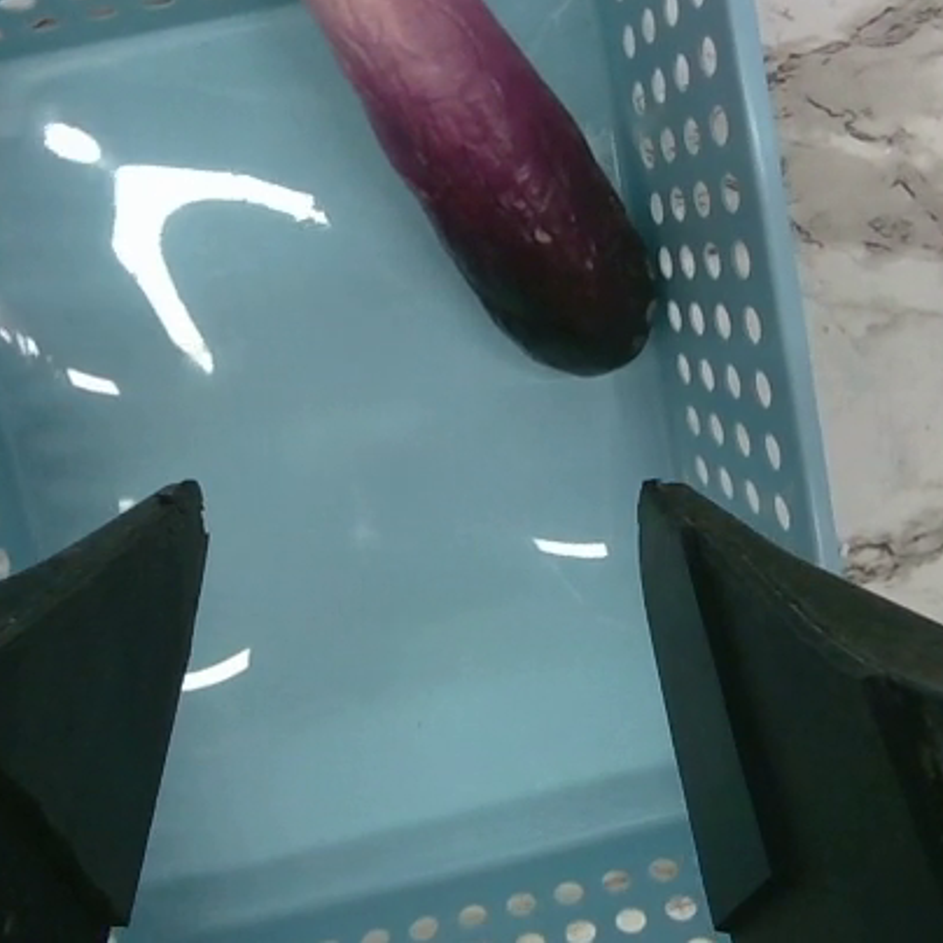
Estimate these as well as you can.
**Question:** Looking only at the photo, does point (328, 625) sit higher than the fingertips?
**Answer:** No.

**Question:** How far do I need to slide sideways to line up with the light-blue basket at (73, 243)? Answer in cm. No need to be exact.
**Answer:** Left: 10 centimetres.

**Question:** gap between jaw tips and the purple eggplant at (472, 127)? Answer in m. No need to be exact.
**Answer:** Approx. 0.10 metres.

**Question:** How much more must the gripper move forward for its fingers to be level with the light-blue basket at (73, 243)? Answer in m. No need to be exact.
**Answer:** Approx. 0.12 metres.

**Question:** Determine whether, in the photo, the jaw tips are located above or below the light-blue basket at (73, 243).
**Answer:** Below.

